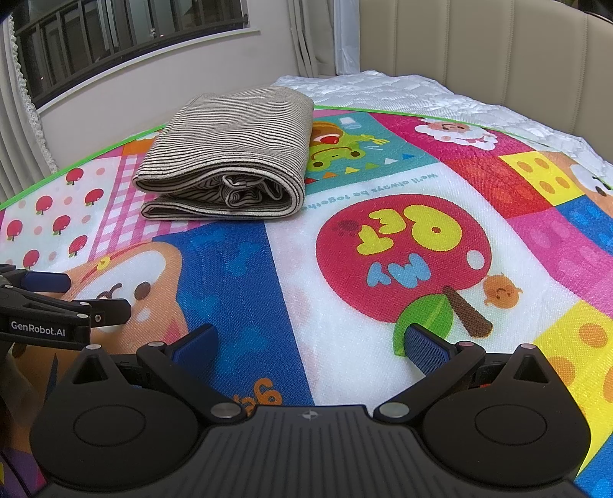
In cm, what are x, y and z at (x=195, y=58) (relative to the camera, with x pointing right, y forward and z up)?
(-60.4, 111.8, 105.8)

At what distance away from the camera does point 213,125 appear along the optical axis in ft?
0.773

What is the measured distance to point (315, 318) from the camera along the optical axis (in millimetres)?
161

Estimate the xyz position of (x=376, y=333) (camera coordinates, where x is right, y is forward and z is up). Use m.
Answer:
(0.035, 0.149, -0.038)

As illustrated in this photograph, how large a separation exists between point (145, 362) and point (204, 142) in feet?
0.655

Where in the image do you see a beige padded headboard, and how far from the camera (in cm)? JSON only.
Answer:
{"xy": [478, 50], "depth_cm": 45.5}

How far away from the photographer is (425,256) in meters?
0.178

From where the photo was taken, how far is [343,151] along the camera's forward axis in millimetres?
306

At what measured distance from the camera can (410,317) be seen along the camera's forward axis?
0.151 metres

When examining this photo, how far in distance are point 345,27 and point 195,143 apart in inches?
59.72

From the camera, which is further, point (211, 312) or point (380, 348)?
point (211, 312)

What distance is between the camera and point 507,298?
0.150m

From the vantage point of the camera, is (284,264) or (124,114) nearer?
(284,264)

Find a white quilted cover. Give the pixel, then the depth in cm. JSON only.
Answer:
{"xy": [383, 89], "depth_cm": 56.0}

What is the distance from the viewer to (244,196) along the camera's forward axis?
21.8 centimetres

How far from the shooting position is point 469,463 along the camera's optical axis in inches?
1.48

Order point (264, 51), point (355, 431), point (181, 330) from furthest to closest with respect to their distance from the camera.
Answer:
1. point (264, 51)
2. point (181, 330)
3. point (355, 431)

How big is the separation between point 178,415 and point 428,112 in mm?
527

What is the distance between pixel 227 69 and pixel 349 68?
668mm
